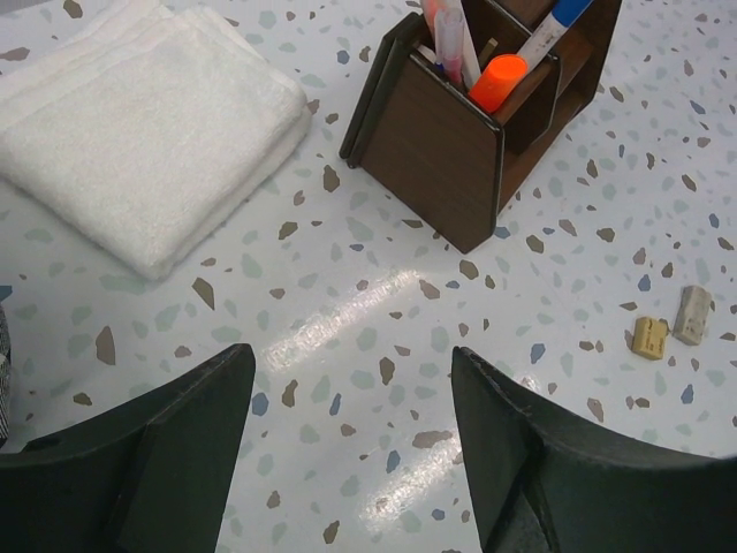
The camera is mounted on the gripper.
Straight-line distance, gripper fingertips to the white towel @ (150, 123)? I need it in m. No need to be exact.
around 0.27 m
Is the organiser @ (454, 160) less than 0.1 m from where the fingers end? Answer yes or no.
no
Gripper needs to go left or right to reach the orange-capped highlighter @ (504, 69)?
right
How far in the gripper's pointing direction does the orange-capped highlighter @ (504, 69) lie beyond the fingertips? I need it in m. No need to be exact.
around 0.17 m
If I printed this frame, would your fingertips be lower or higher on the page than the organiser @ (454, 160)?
lower
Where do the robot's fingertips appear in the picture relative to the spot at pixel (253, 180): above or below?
below
